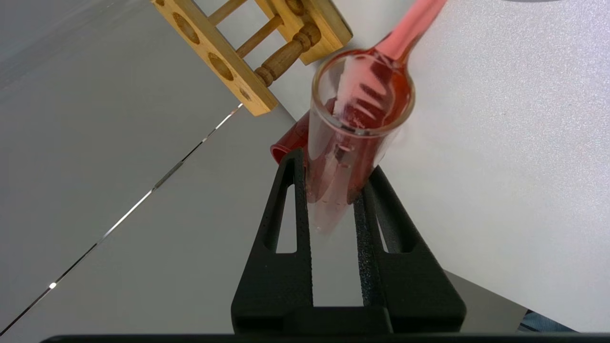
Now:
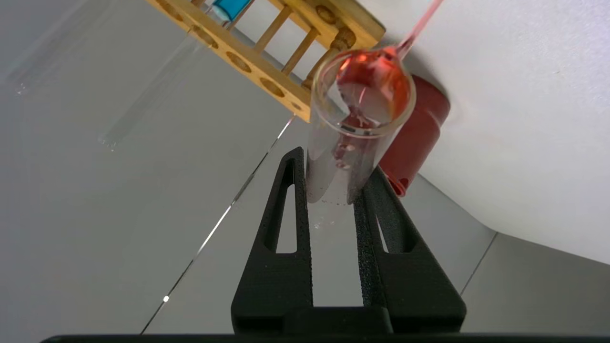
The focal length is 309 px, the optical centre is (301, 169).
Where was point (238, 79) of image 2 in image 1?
[182, 55]
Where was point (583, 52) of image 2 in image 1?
[531, 99]
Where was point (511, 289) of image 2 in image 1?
hidden
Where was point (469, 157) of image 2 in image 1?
[404, 181]
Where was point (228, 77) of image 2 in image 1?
[172, 49]
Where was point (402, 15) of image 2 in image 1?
[373, 24]
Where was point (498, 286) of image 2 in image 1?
hidden
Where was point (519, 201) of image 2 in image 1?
[439, 230]
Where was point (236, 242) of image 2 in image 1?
[148, 234]
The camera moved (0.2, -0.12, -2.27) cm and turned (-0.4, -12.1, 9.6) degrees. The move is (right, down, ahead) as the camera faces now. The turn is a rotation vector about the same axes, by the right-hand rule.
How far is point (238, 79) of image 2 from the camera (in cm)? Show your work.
Match in image 1: (182, 55)
Lens distortion: small
With the camera's turn undone = (182, 55) rotated by (0.4, 12.1, -9.6) degrees = (236, 75)
Shift in y = 75 - 79 = -4 px, too small to triangulate
Depth by eye ~ 43.7 cm
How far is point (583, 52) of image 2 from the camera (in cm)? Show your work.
Match in image 1: (531, 99)
Lens distortion: small
With the camera's turn undone = (531, 99) rotated by (0.4, 12.1, -9.6) degrees = (634, 30)
Shift in x = 634 - 583 = 51 px
Pixels from centre = 634 - 301 = 333 px
Depth = (focal length * move right - pixels from centre * move ahead) / shift = (309 * 0.2 - 333 * (-2.27)) / 51 = (61.8 - (-755.91)) / 51 = 817.71 / 51 = 16.0 cm
